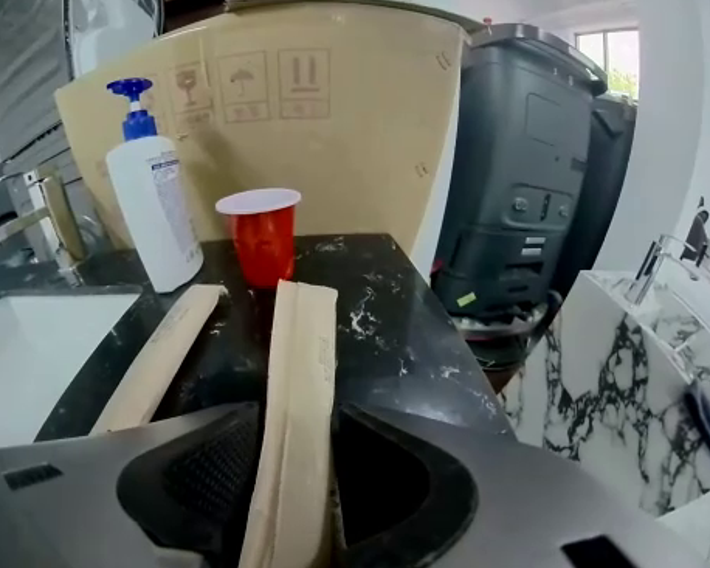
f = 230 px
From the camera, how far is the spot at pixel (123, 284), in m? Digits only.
0.198
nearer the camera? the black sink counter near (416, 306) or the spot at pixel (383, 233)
black sink counter near (416, 306)
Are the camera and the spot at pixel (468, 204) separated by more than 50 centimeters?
Yep.
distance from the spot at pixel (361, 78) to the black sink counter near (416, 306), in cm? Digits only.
22.5
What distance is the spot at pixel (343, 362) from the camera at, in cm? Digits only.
14.7
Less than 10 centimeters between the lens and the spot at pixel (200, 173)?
Nope.
